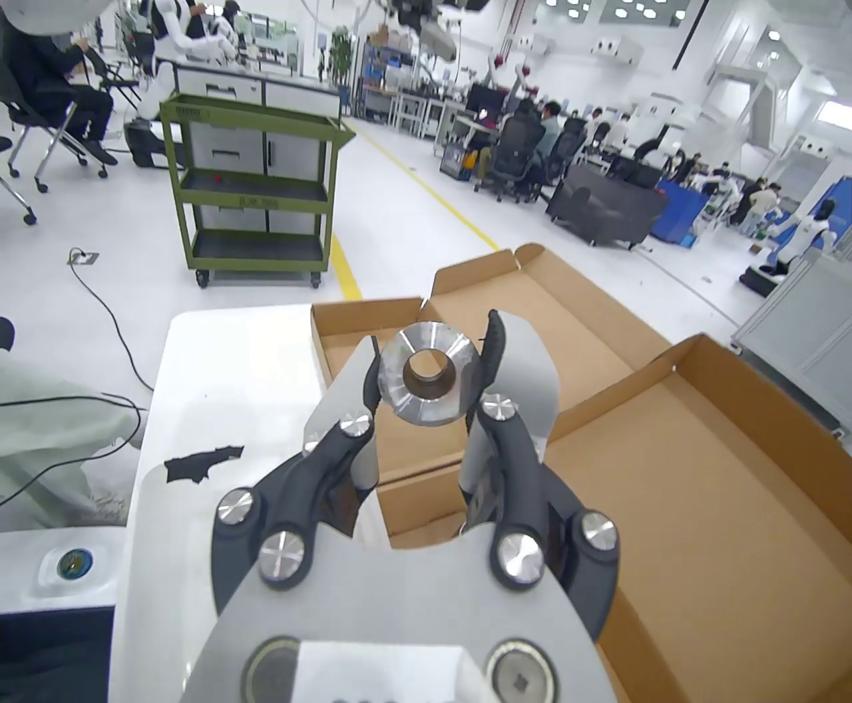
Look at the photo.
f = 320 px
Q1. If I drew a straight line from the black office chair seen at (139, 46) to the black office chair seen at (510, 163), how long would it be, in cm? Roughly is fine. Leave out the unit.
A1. 386

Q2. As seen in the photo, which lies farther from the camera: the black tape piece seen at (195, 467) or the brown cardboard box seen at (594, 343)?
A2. brown cardboard box

